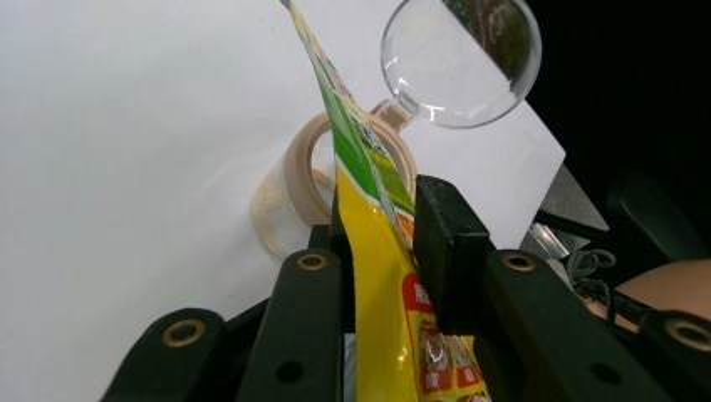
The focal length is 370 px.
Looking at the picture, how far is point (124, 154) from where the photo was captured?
0.239m

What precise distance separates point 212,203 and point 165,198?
3.0 cm

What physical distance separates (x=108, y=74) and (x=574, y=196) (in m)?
1.665

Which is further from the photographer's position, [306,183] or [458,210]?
[306,183]

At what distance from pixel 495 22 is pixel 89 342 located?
27.4 centimetres

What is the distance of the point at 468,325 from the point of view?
0.277ft

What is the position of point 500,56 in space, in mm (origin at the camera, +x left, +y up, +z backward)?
(-72, 73, -181)

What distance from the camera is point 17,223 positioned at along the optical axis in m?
0.204

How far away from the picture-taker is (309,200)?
186 mm

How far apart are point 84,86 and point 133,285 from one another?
0.447 feet

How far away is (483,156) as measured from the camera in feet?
1.321

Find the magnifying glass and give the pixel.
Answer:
(460, 59)

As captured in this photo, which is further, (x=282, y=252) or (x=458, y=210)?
(x=282, y=252)

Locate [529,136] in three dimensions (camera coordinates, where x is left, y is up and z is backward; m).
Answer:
(-0.215, 0.081, -0.450)

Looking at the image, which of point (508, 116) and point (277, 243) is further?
point (508, 116)

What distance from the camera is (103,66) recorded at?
9.76 inches

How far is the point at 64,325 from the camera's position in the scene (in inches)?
7.91

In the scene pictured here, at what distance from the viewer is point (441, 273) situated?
8.1 cm
